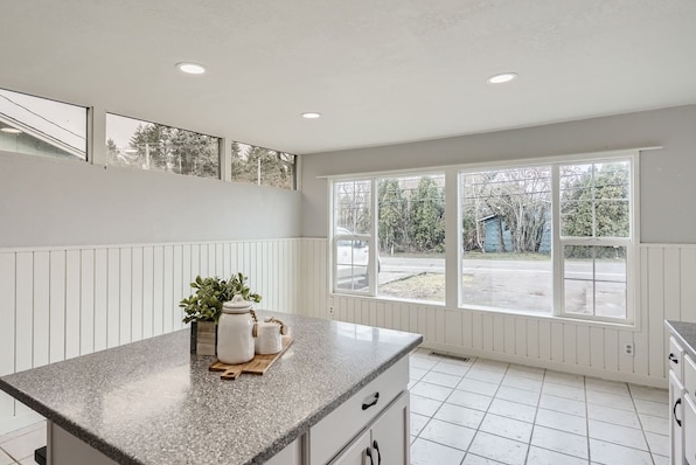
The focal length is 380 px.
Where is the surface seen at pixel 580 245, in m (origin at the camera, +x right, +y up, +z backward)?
(2.18, -0.12, -3.56)

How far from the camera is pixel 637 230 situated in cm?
331

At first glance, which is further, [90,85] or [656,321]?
[656,321]

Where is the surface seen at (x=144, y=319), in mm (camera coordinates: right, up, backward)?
(-1800, -767, -3296)

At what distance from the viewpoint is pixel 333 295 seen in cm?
491

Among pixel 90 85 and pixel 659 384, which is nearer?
pixel 90 85

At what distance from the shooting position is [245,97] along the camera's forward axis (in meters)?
2.84

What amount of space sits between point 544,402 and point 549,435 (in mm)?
508

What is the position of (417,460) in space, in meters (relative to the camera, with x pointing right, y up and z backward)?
(0.41, -1.35, -2.25)

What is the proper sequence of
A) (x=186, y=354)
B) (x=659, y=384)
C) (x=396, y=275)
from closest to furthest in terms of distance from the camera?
1. (x=186, y=354)
2. (x=659, y=384)
3. (x=396, y=275)

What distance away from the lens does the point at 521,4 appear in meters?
1.66

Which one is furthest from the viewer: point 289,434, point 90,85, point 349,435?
point 90,85

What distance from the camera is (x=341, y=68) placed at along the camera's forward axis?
232 centimetres

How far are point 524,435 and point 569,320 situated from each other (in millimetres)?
1473

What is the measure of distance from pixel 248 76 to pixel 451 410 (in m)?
2.79

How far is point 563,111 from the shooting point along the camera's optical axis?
3.24 m

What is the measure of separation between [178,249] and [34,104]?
1557mm

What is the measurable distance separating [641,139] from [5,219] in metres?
4.97

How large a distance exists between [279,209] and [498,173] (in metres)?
2.62

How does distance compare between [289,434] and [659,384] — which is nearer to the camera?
[289,434]

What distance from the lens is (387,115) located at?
3312 millimetres

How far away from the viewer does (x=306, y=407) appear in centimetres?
108

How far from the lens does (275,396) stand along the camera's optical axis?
1.15 metres
